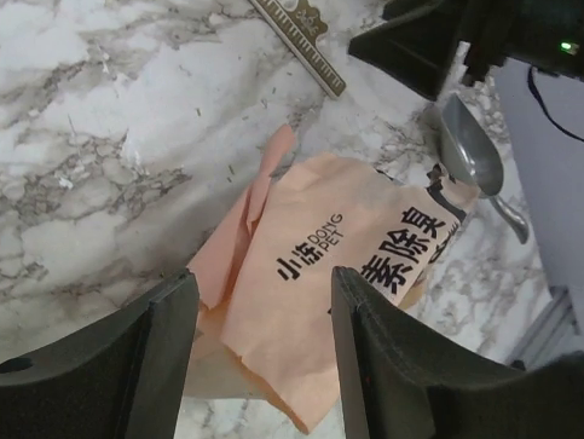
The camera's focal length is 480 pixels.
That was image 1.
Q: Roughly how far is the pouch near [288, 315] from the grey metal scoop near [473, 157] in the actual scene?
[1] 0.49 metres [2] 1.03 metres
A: 1
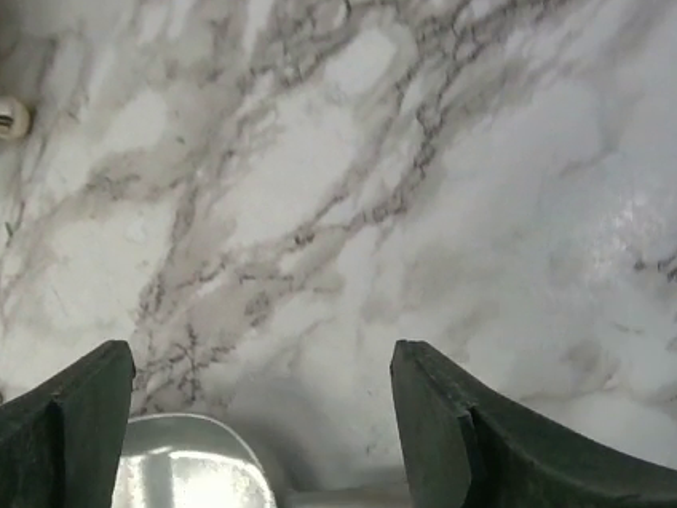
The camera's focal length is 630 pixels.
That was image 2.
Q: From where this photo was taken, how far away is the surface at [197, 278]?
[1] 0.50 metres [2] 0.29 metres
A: 2
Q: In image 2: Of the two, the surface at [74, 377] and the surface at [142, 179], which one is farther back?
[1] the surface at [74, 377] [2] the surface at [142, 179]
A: 2
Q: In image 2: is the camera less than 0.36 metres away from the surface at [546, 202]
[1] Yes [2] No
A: 1
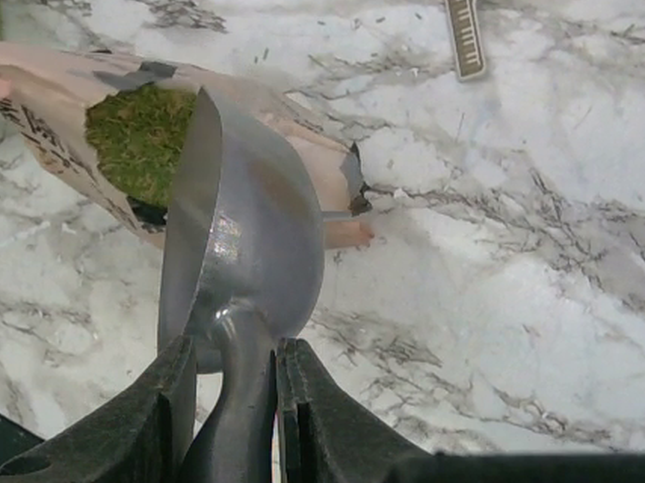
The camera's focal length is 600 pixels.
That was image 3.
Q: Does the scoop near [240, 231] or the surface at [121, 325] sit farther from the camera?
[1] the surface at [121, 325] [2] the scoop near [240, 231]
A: 1
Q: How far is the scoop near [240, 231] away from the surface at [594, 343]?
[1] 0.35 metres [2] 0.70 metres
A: 1
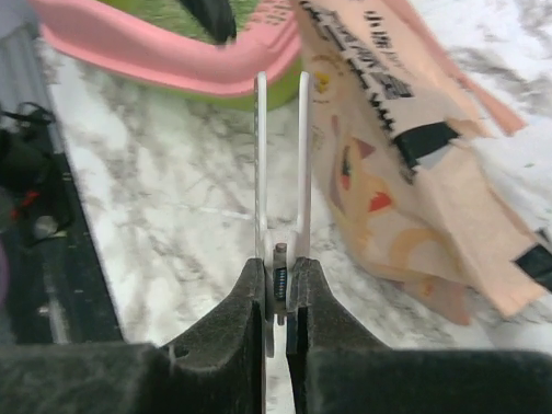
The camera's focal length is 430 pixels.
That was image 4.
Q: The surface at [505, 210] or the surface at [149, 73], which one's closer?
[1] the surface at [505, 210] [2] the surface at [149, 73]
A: 1
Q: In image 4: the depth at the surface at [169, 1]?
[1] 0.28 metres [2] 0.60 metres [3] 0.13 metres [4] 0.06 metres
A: 2
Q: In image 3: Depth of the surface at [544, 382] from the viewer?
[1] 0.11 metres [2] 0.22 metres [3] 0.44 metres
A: 3
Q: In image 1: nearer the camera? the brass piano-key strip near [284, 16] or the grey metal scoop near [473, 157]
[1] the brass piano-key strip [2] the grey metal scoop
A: 1
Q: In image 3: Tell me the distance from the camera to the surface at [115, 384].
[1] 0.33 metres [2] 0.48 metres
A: 2
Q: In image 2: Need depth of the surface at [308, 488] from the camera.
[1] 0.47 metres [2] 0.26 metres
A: 2
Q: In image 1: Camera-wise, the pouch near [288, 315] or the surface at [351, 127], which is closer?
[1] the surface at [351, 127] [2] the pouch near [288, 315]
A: 2
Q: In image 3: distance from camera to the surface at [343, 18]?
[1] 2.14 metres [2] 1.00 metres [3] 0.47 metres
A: 3
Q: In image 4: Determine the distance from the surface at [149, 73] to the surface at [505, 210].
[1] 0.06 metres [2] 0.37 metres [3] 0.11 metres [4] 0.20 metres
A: 2
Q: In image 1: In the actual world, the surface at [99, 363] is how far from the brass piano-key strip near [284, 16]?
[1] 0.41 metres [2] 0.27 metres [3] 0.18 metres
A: 1
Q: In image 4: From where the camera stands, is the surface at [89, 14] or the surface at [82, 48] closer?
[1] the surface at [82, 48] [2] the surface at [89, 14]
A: 2
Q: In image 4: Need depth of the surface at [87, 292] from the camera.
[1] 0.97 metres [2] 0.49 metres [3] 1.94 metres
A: 2
